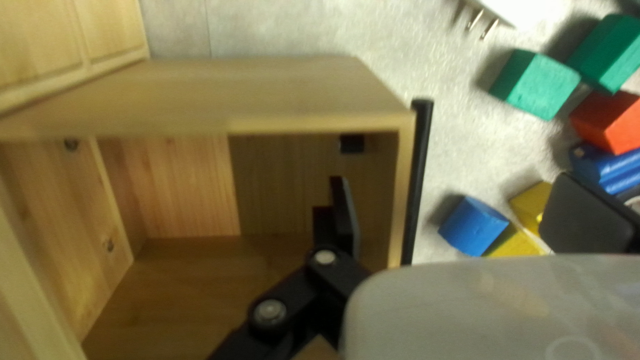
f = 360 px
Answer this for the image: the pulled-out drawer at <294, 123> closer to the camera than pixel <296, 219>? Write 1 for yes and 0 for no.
1
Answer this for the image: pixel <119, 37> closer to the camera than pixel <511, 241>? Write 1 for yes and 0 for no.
1
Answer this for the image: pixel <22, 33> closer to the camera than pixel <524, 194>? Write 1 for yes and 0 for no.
1
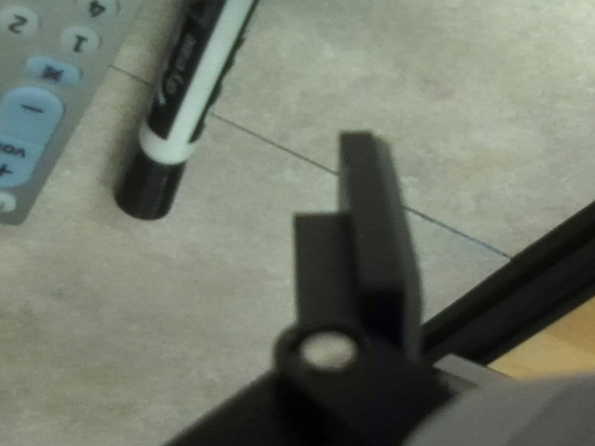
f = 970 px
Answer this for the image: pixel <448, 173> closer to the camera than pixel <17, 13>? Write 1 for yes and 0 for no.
0
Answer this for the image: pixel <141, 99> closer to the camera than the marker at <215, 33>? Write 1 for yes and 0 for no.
0
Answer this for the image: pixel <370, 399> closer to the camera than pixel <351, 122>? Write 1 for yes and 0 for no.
1
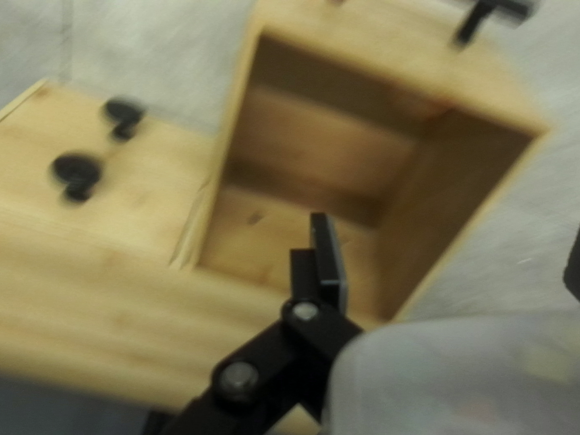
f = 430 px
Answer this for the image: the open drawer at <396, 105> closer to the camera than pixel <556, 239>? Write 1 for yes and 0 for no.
1
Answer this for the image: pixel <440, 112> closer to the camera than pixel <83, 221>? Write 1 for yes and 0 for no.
0
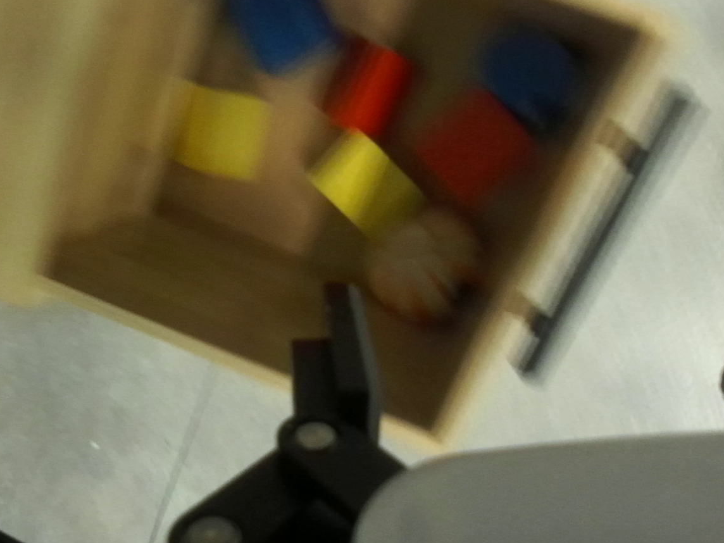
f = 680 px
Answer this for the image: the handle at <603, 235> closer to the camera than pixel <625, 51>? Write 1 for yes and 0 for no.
0
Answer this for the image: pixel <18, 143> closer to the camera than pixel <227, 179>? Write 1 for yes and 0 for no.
1
